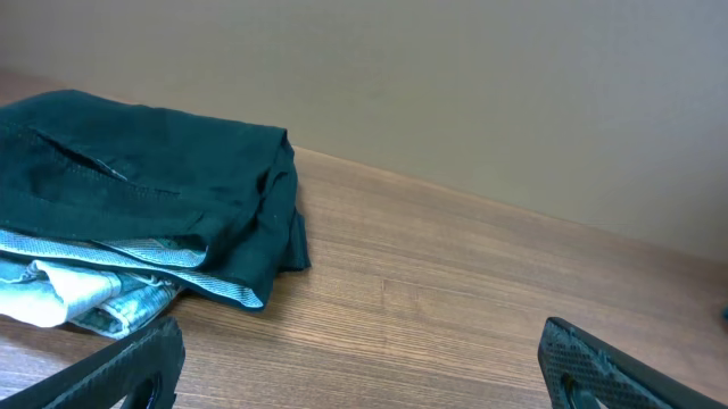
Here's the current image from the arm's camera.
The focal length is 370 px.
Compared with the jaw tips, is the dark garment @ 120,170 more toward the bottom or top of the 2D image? top
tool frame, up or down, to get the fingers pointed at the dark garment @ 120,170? down
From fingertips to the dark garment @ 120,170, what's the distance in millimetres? 299 millimetres
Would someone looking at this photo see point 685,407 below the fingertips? yes
